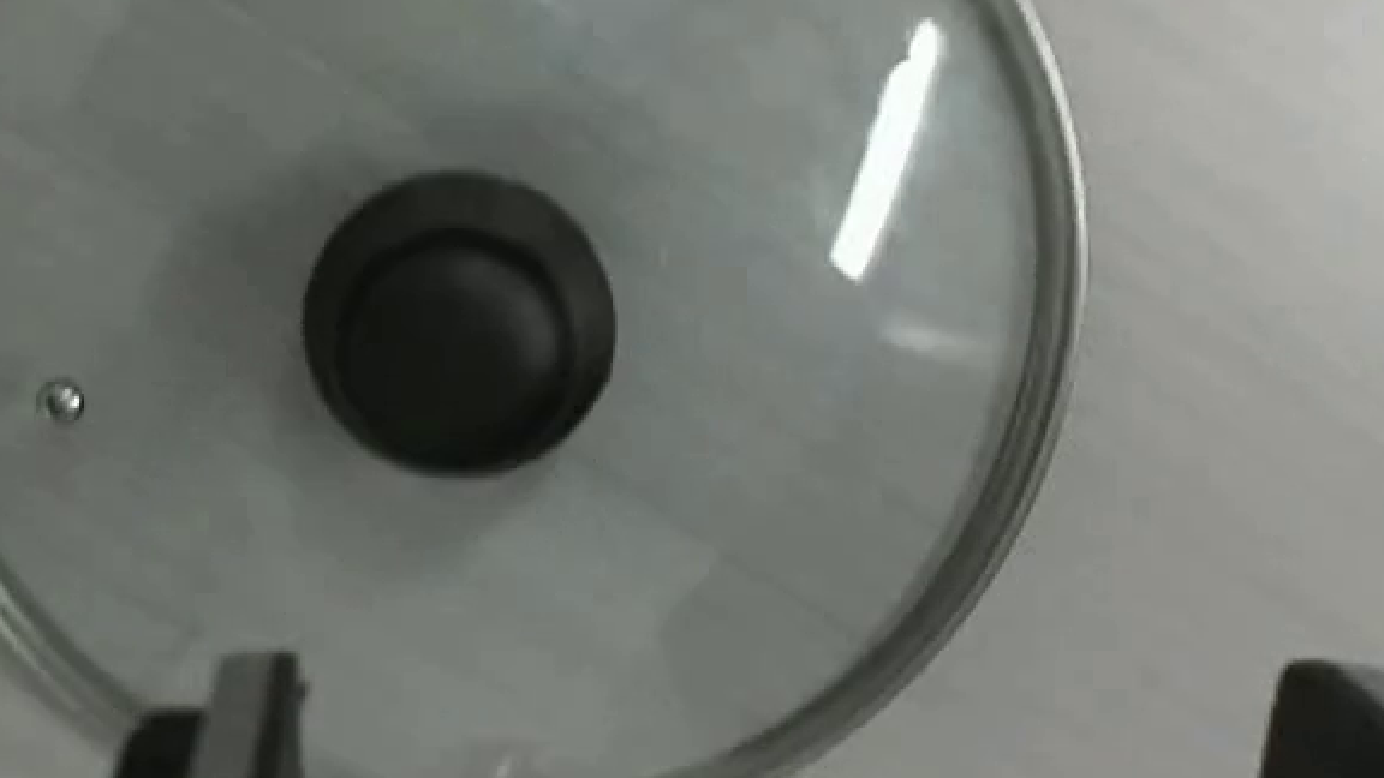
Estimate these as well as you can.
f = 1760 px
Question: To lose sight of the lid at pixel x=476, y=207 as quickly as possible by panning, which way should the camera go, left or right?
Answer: right

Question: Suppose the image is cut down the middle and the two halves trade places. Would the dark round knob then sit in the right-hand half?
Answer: yes

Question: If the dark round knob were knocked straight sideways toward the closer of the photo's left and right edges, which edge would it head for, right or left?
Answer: left

